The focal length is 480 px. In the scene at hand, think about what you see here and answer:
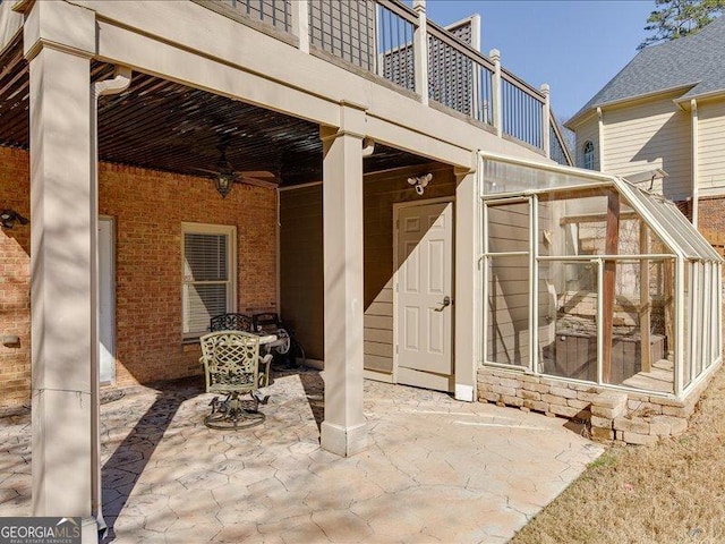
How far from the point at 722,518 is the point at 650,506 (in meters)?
0.40

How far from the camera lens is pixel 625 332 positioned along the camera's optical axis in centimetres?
534

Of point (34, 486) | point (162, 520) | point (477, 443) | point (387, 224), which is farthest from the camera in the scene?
point (387, 224)

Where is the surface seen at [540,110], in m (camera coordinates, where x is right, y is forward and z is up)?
(2.95, 7.99, 2.67)

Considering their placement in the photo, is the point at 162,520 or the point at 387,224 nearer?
the point at 162,520

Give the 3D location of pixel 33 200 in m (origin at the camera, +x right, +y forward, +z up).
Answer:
(-1.83, 2.69, 0.40)

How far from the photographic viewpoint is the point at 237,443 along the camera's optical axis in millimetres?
4570

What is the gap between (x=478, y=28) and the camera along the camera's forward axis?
6.66 m

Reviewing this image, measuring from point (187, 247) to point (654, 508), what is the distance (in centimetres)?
654

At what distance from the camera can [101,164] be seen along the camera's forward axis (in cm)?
629

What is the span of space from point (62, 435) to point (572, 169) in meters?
5.30

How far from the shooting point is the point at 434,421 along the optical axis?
5.33 metres

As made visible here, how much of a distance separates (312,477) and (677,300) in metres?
3.81

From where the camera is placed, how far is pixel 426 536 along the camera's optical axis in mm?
3012

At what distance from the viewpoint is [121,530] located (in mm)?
3027

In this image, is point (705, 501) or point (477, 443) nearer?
point (705, 501)

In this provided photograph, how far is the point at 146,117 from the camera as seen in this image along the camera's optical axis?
4602mm

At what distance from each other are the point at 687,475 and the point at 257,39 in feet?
15.5

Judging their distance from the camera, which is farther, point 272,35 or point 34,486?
point 272,35

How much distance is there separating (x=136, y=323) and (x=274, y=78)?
443 centimetres

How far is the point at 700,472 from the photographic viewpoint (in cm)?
380

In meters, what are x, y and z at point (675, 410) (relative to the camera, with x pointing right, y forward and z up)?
(3.03, 4.68, -1.34)

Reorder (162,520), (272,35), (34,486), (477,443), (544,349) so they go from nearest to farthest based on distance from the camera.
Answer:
(34,486) → (162,520) → (272,35) → (477,443) → (544,349)
